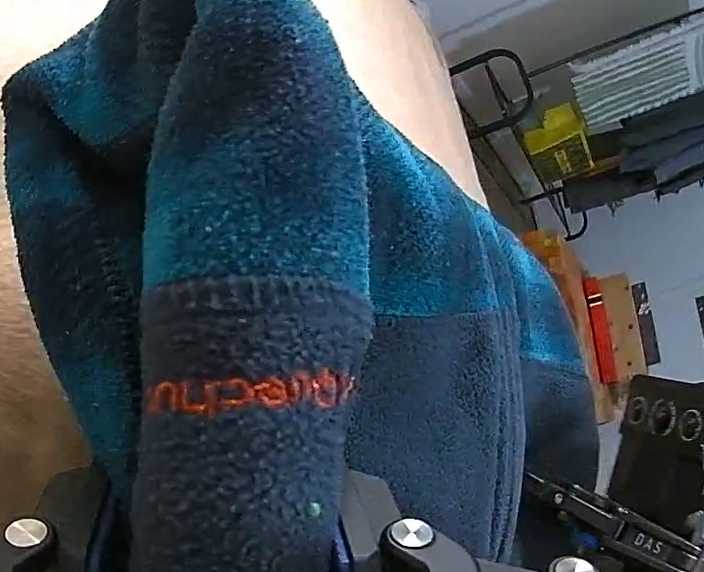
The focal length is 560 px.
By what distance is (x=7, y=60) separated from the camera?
5.91 inches

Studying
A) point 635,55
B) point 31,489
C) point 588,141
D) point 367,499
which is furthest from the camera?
point 588,141

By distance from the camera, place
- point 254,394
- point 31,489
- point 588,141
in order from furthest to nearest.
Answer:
1. point 588,141
2. point 31,489
3. point 254,394

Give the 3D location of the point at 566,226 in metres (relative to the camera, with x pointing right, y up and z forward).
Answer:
(1.381, 0.368, 3.364)

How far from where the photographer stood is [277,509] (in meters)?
0.071

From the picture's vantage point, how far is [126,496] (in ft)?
0.273

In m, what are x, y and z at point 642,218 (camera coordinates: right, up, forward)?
(1.979, 0.436, 3.357)

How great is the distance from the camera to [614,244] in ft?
11.296

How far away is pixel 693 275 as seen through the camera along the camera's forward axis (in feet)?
10.693

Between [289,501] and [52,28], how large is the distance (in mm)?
191

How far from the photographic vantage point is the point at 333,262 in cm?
7.9

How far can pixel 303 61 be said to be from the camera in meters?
0.080

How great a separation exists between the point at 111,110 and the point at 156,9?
0.020 metres

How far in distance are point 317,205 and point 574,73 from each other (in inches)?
93.99

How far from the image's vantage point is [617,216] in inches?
134.80

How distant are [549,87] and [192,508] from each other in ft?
8.761

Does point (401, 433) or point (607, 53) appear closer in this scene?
point (401, 433)

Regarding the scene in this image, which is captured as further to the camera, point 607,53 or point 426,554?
point 607,53

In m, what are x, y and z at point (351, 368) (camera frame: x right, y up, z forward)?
(0.000, -0.012, 0.082)

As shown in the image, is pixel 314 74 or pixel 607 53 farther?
pixel 607 53

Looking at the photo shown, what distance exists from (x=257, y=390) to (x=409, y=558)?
1.37 inches

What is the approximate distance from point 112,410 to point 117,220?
1.31 inches

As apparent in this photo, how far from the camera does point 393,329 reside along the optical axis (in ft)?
0.436
